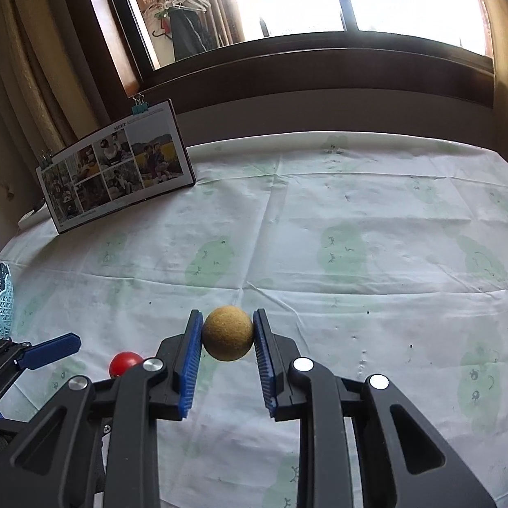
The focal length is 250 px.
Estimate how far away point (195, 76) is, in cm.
58.8
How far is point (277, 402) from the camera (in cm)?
6.4
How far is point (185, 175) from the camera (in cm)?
37.2
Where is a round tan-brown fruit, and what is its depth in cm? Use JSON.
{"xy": [229, 325], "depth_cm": 11.0}
